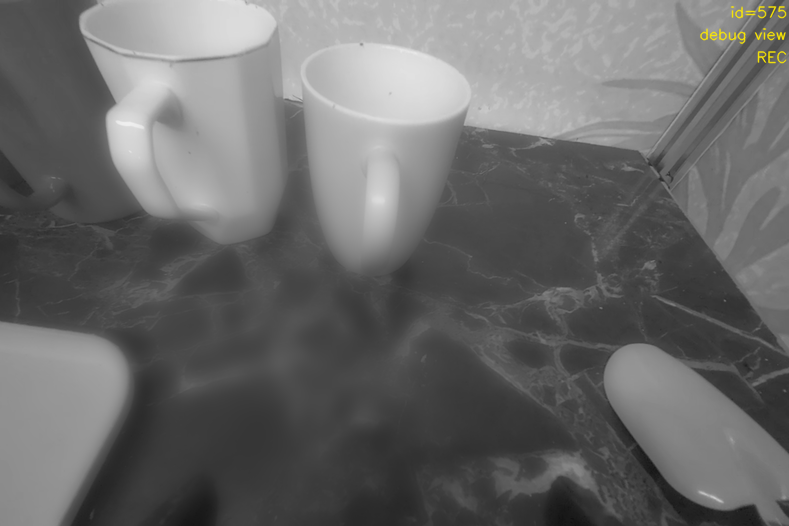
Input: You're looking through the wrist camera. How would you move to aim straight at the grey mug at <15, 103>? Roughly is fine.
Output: 18 cm to the left, 9 cm up.
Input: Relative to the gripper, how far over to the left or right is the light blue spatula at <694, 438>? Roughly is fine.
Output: 16 cm to the right.
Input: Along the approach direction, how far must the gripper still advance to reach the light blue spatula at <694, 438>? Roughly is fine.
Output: 6 cm.
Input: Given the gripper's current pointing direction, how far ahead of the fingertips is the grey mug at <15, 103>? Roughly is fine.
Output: 13 cm.
